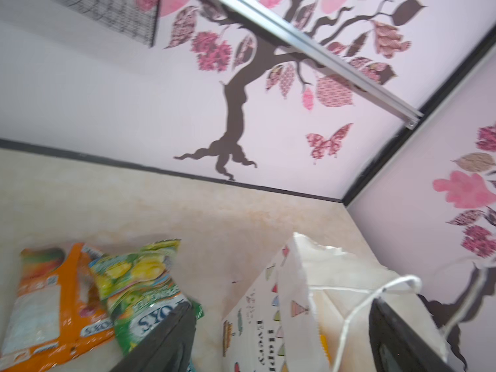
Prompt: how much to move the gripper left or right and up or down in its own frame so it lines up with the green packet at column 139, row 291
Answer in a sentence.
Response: It's 209 mm left and 191 mm down in the gripper's frame.

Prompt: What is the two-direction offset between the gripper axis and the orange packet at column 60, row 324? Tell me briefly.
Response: 283 mm left and 189 mm down.

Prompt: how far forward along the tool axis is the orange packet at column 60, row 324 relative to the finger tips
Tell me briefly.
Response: 124 mm more.

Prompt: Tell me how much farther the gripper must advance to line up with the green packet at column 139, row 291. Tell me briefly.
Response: 173 mm forward.

